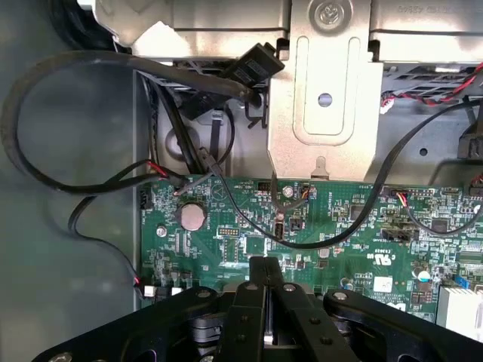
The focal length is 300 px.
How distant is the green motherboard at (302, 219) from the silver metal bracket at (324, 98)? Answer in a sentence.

That's roughly 11.2cm.

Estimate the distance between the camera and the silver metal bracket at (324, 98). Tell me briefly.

12.9cm.

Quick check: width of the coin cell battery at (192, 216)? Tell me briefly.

Around 2.2cm, I'd say.

